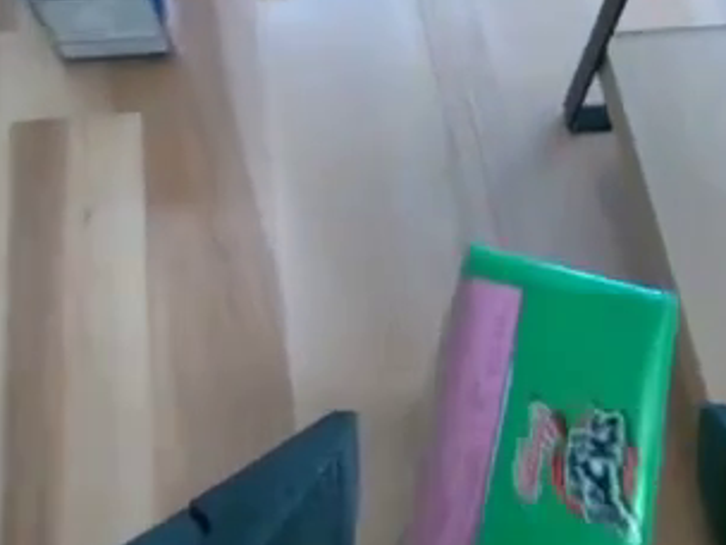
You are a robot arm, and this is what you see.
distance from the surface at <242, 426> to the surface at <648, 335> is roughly 15.0 centimeters
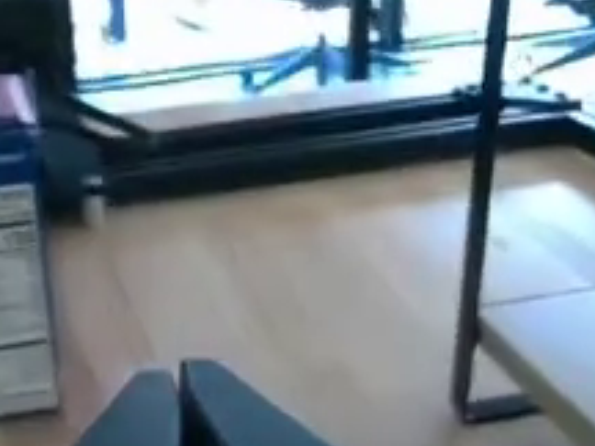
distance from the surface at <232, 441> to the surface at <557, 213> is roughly 46.9 centimeters
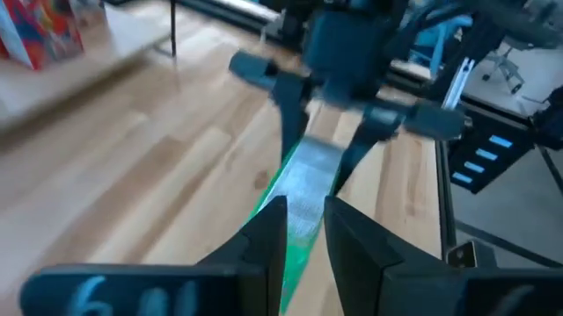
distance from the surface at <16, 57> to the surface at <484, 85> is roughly 385.2 centimeters
